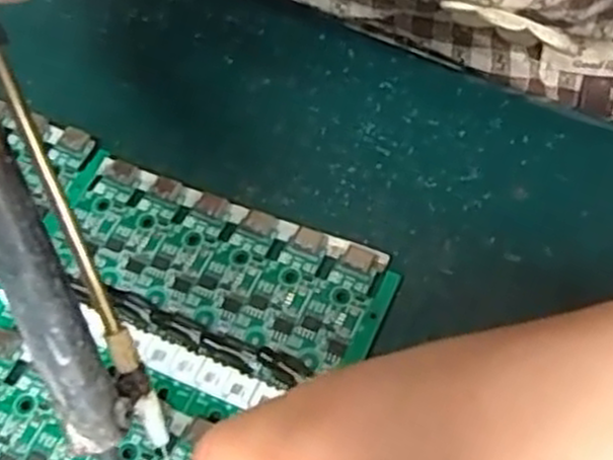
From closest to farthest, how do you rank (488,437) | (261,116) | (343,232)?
1. (488,437)
2. (343,232)
3. (261,116)

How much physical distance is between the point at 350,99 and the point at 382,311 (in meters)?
0.078

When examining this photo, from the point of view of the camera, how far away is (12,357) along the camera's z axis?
219 mm

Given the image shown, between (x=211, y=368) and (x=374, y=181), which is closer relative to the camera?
(x=211, y=368)

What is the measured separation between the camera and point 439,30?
26.6cm

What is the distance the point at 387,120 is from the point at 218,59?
0.064 metres

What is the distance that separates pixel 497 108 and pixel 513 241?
49mm

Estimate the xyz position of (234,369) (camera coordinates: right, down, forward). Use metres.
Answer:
(-0.019, 0.037, 0.209)

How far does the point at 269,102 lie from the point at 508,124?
0.256ft

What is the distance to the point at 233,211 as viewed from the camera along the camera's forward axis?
0.795 feet

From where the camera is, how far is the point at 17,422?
209 millimetres

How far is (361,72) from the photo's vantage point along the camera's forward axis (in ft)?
0.878

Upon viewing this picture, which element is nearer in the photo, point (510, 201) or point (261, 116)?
point (510, 201)

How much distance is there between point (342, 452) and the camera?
0.137 metres

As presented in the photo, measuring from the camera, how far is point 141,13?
0.949 feet

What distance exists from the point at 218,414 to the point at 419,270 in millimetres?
71

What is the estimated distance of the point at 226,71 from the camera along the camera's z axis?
0.899ft

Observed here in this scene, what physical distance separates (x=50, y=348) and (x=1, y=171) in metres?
0.037

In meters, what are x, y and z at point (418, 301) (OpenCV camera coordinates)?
(0.032, 0.020, 0.225)

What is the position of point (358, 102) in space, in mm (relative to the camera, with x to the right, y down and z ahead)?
(17, -42, 262)

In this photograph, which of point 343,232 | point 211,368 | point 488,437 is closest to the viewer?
point 488,437

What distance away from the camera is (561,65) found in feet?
0.884

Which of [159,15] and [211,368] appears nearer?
[211,368]
